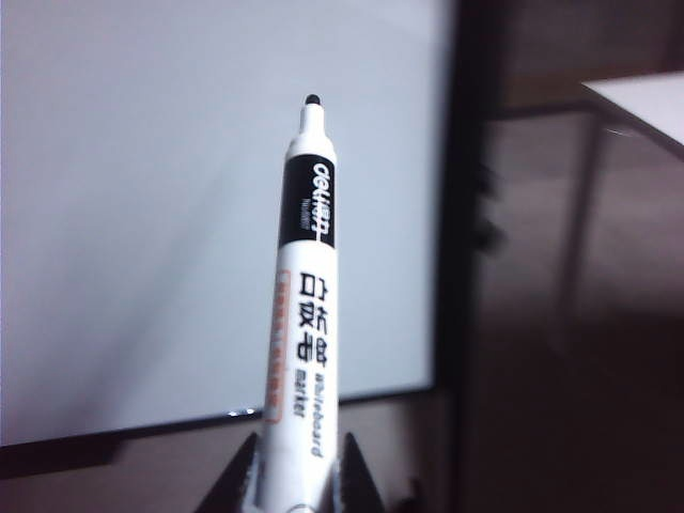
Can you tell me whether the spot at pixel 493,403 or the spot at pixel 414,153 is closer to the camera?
It looks like the spot at pixel 414,153 is nearer.
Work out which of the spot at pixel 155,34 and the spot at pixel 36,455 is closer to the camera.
The spot at pixel 155,34, I think.
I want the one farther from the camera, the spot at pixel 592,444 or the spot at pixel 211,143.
It's the spot at pixel 592,444.
